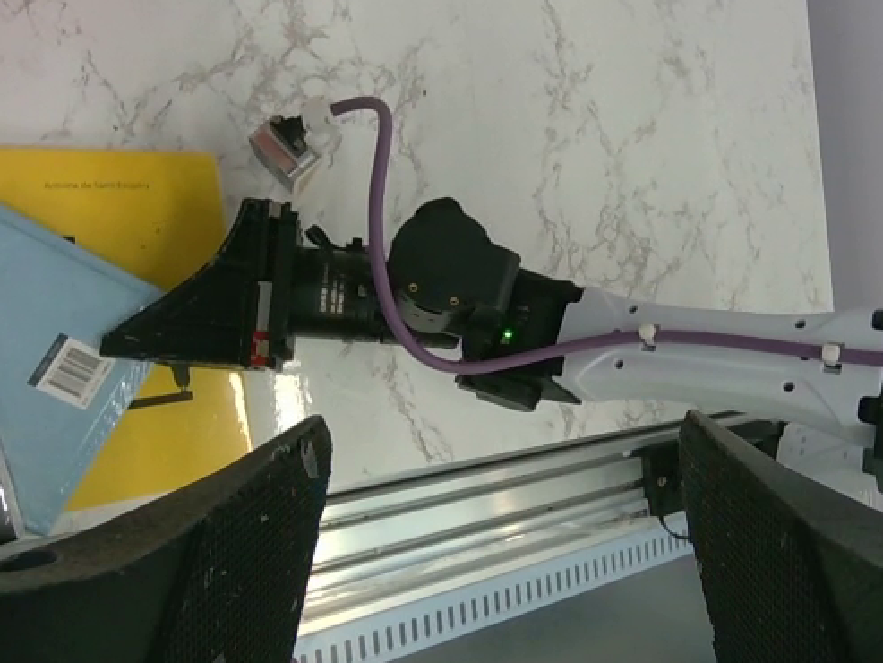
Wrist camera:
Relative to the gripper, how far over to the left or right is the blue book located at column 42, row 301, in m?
0.263 m left
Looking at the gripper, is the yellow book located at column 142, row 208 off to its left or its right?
Left
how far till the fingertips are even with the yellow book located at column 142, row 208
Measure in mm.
264 mm
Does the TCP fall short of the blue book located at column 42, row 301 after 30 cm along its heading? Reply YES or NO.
NO
